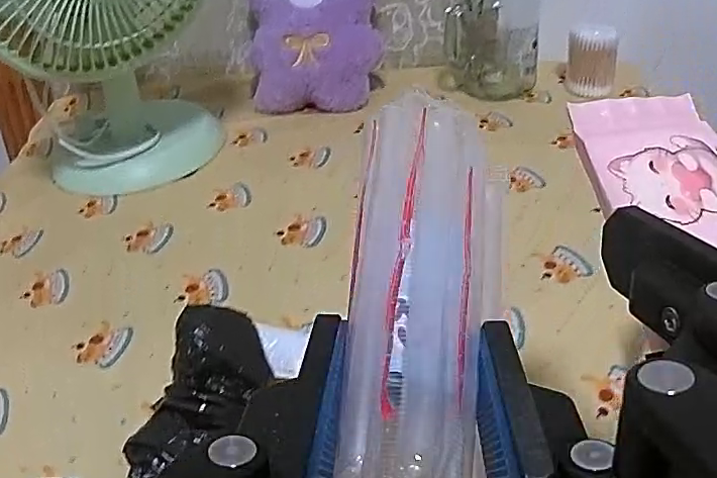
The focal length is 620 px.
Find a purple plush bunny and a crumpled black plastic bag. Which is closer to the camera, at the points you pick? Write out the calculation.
Purple plush bunny: pixel (313, 17), depth: about 59.6 cm
Crumpled black plastic bag: pixel (197, 387), depth: about 27.1 cm
Depths: 27.1 < 59.6
Closer: crumpled black plastic bag
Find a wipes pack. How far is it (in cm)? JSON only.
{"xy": [672, 174], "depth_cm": 14.2}
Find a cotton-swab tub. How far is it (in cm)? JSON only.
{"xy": [593, 56], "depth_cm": 64.1}
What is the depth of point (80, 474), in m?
0.252
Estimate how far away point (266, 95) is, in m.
0.627
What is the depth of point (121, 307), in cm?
36.6
